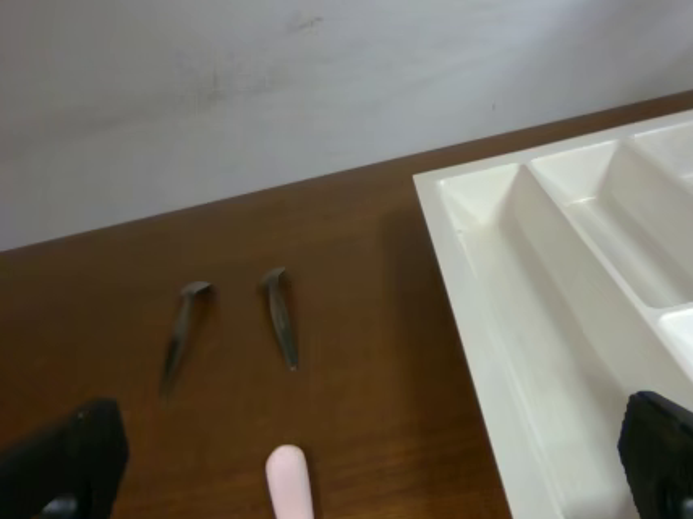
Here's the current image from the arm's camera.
**Question:** how much further forward from the gripper tips to the slim metal utensil at [276, 303]
Give it in cm.
**Answer:** 28.3 centimeters

**Question:** Need the left-right offset of the slim metal utensil at [276, 303] wrt the fingertips. Give it in cm.
**Answer:** 8.1 centimeters left

